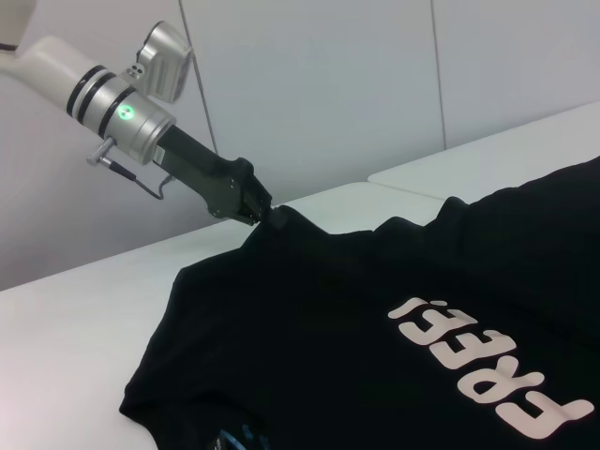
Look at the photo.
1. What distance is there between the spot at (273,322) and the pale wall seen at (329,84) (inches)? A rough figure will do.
Around 21in.
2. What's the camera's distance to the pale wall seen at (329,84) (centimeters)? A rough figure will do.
It's about 91cm away.
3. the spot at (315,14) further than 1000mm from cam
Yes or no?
no
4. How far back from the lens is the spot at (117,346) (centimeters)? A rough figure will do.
It's about 50cm away.
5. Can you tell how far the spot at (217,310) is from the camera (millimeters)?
Roughly 498mm.
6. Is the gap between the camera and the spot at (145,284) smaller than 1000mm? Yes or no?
yes
